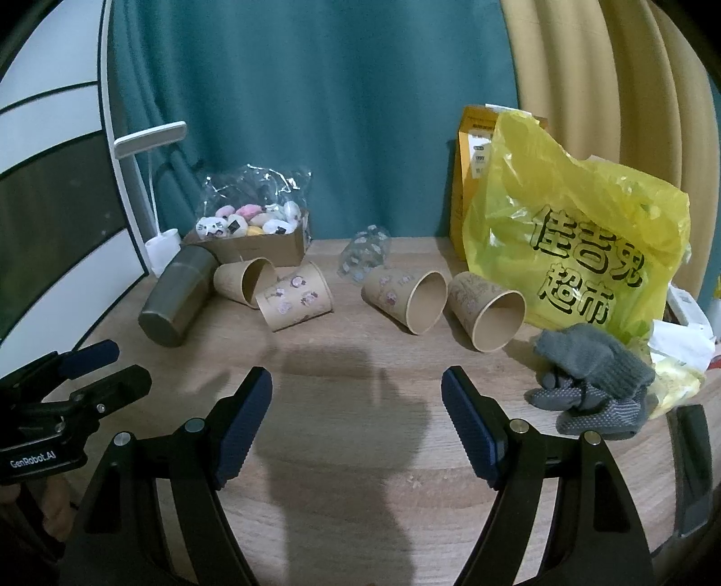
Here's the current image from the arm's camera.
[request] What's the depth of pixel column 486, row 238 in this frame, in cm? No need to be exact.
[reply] 34 centimeters from the camera.
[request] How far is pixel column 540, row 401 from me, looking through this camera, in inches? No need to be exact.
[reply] 8 inches.
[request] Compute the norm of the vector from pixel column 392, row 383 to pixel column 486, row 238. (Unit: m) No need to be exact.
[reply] The distance is about 0.23 meters.
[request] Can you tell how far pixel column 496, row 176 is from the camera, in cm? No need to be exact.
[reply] It's roughly 29 centimeters from the lens.
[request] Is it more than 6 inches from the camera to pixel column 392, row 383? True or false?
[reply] true
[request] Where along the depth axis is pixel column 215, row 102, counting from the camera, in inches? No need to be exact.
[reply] Approximately 15 inches.
